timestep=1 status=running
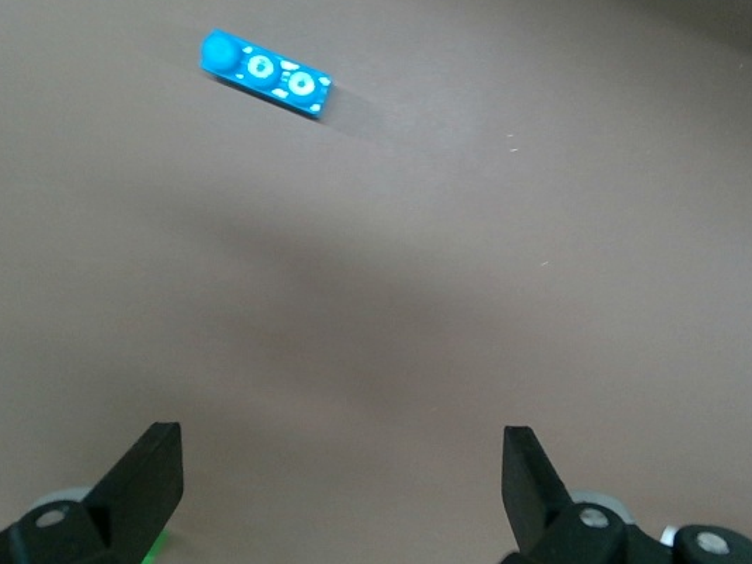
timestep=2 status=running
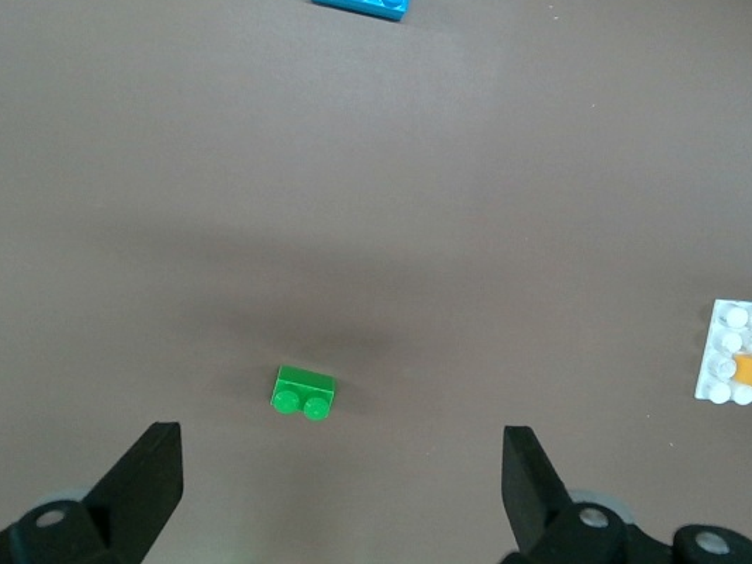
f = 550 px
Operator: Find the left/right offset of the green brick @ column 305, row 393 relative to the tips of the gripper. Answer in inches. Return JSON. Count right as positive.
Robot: {"right_in": -2.7}
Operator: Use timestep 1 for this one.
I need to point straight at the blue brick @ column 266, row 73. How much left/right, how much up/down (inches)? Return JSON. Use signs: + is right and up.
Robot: {"right_in": -2.8, "up_in": 6.2}
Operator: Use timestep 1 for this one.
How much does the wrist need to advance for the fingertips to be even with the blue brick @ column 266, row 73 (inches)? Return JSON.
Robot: {"result_in": 9.8}
